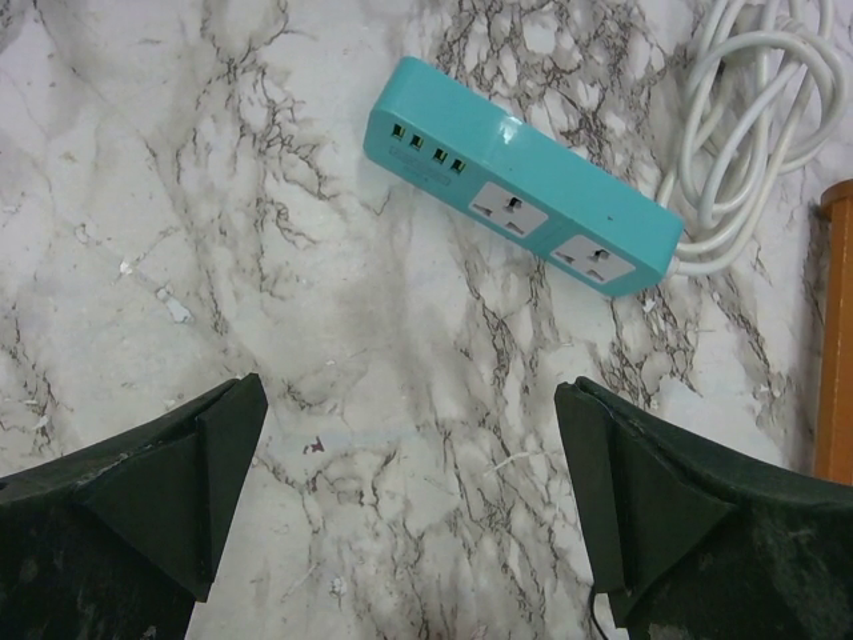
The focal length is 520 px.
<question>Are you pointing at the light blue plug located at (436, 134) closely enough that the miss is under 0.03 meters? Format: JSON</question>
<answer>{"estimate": true}</answer>
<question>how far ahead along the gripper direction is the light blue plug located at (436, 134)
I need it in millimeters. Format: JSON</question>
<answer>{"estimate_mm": 129}</answer>
